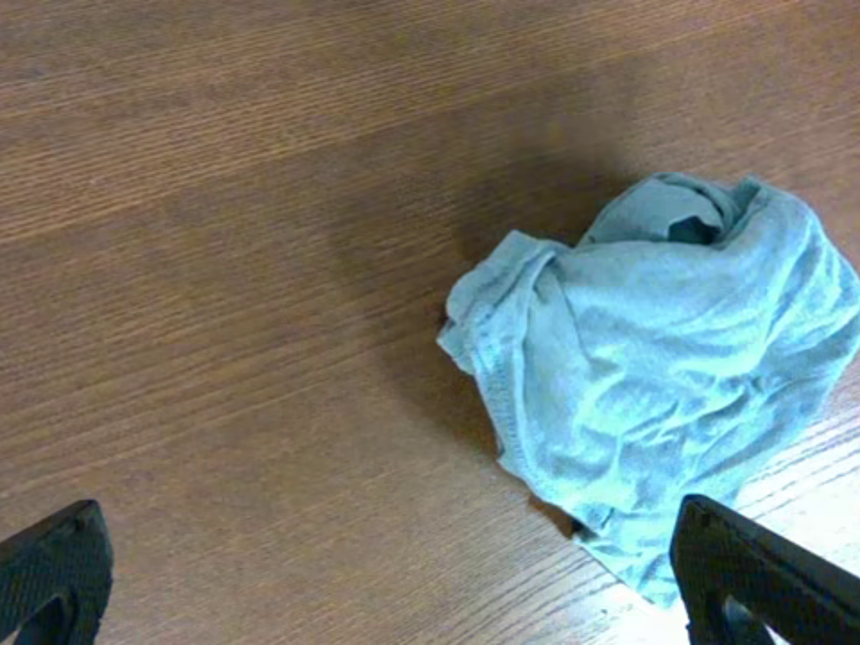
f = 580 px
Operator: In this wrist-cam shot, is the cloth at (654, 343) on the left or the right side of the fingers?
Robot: Right.
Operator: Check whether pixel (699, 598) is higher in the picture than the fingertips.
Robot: No.
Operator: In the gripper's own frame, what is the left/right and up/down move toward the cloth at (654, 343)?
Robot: Right 105 millimeters, then down 38 millimeters.
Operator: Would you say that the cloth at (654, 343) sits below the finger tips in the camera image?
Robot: No.
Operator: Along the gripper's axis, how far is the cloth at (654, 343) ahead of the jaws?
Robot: Approximately 136 millimeters.
